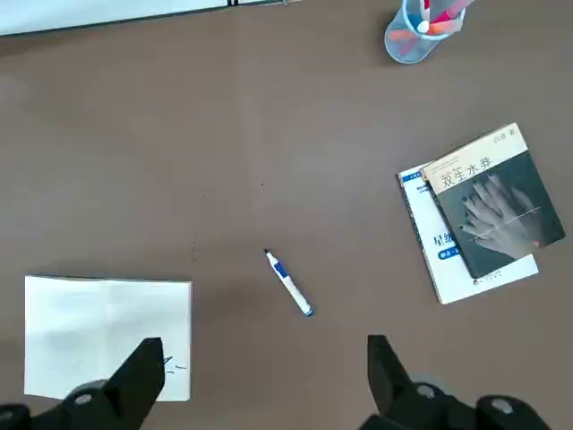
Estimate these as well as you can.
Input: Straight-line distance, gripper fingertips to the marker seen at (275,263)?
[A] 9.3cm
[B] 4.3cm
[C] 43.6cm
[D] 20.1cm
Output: [C] 43.6cm
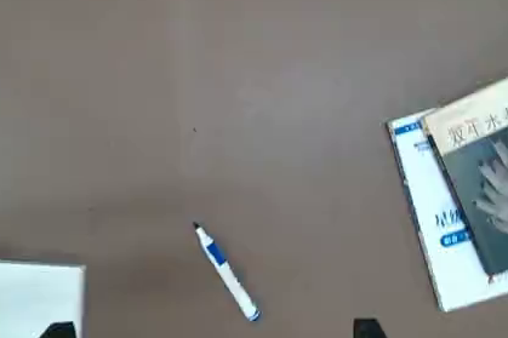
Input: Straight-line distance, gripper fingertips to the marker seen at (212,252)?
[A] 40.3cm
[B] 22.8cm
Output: [A] 40.3cm
